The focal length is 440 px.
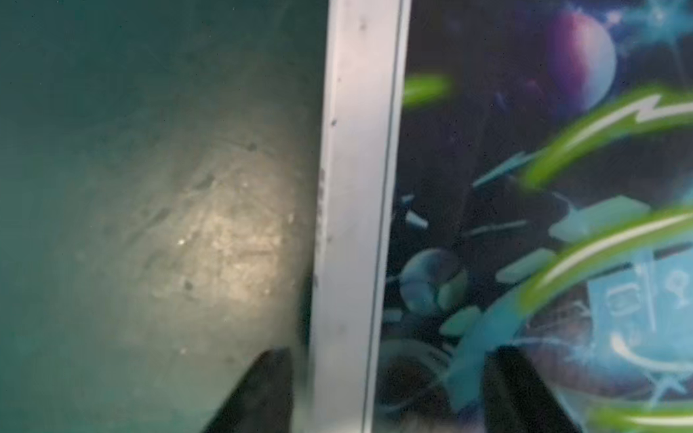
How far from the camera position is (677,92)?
3.30 inches

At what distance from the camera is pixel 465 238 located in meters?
0.10

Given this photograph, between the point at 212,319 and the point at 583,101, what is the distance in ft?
0.31

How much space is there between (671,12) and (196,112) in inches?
3.96

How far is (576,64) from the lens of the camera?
0.274ft

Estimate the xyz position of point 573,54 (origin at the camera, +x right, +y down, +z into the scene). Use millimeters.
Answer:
(46, -31, 83)

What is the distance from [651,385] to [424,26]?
95 mm

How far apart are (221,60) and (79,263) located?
56 millimetres

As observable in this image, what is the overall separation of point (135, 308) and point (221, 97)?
0.05 m

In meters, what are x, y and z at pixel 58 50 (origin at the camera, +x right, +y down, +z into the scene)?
(-0.061, -0.034, 0.095)

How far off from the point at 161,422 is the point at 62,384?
25 millimetres

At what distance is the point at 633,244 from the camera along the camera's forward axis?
3.78 inches

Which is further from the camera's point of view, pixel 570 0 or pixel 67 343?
pixel 67 343

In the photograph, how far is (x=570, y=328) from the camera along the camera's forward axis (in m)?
0.10

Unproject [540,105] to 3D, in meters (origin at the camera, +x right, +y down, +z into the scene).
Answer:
(0.041, -0.022, 0.087)

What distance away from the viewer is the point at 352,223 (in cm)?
9.9

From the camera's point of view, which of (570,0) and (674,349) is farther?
(674,349)

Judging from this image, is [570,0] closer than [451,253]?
Yes

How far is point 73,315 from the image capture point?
0.12 metres

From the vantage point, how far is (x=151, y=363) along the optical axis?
11.7 centimetres

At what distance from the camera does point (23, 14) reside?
0.303ft
